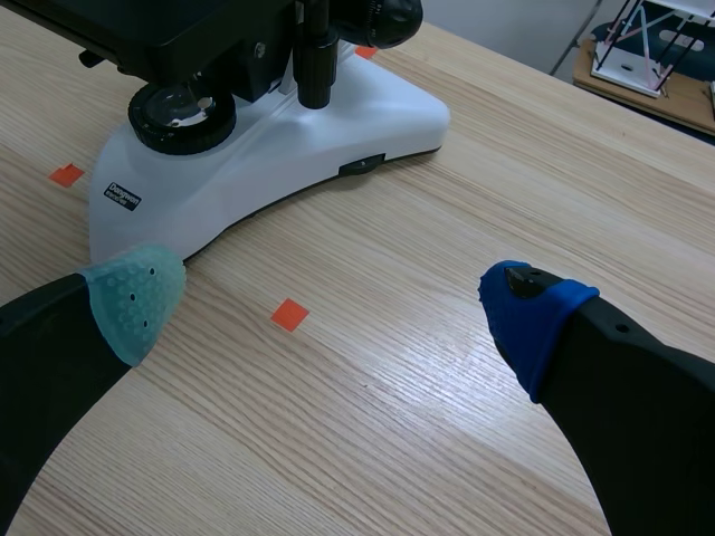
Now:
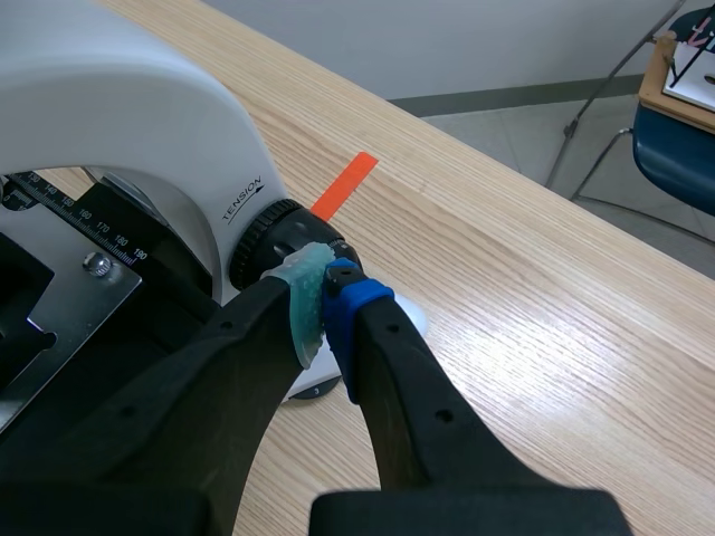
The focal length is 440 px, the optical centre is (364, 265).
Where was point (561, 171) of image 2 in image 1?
hidden
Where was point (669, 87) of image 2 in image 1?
[596, 70]
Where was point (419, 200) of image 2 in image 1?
[424, 66]
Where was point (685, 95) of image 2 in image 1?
[609, 76]
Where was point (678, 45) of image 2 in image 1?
[598, 43]
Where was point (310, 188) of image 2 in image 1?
hidden
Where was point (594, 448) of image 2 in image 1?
[588, 218]
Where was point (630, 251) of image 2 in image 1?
[592, 103]
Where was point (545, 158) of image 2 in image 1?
hidden
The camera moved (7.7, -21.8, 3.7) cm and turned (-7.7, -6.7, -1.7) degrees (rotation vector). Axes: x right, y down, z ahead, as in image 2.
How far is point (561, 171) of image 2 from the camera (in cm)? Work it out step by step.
Match in image 1: hidden, so can't triangulate
Estimated depth ≈ 129.5 cm
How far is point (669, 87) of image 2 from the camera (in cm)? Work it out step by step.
Match in image 1: (596, 70)
Lens distortion: small
Corrected for the turn = (596, 70) rotated by (7.7, 6.7, 1.7) degrees = (696, -16)
Disparity in y = -16 − 87 = -103 px
Pixels from centre = -16 − 265 = -281 px
Depth = (focal length × move down − pixels from centre × move ahead) / disparity = (440 × (-21.8) − (-281) × 3.7) / (-103) = (-9592 − (-1039.7)) / (-103) = -8552.3 / (-103) = 83.0 cm
